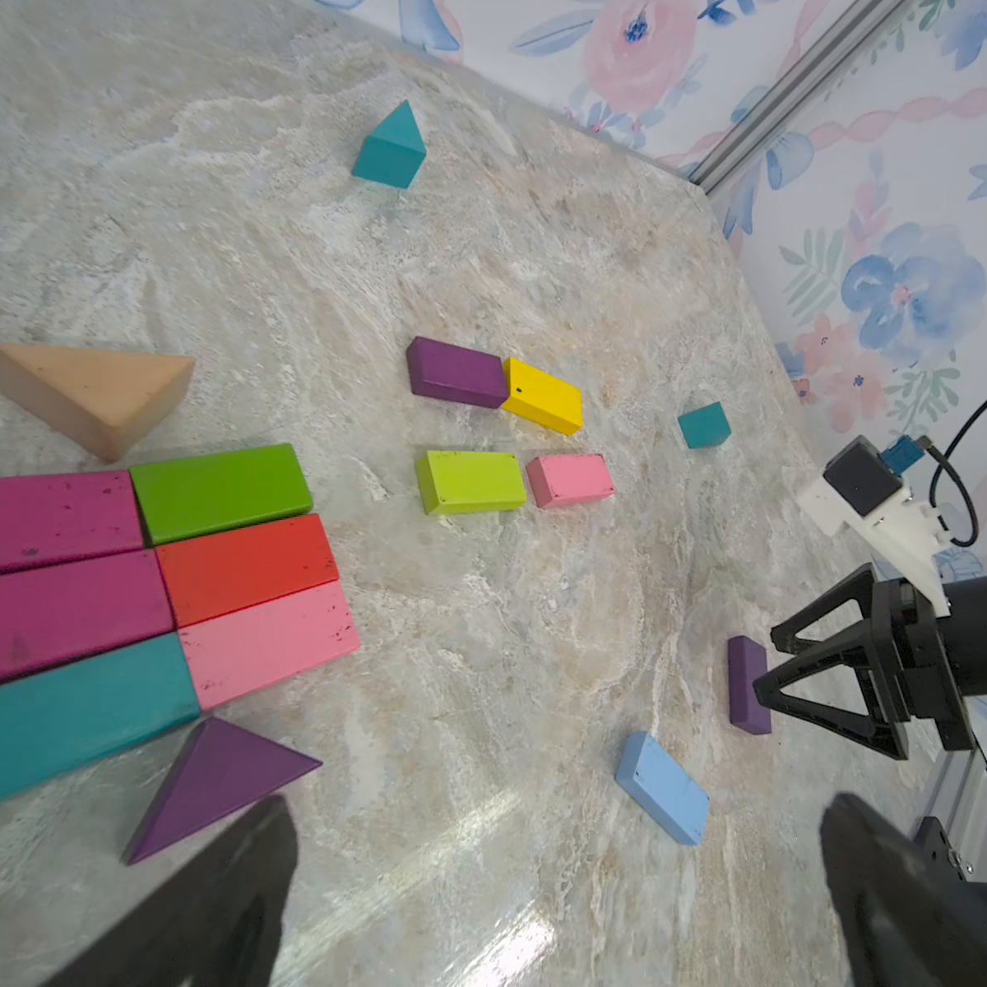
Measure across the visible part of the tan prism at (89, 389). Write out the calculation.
Actual span ~ 3.5 cm
Edge pixels: (84, 449), (93, 349)
Span in the image = sqrt((93 - 84)**2 + (449 - 349)**2) = 100 px
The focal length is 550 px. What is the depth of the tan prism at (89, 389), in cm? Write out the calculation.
Distance from the camera = focal length * actual span / span in the image = 550 * 3.5 / 100 = 19.2 cm
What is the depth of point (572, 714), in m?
0.309
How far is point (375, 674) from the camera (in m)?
0.248
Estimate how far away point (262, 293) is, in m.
0.278
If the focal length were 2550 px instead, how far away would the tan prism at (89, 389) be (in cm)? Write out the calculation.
Distance from the camera = focal length * actual span / span in the image = 2550 * 3.5 / 100 = 89.2 cm
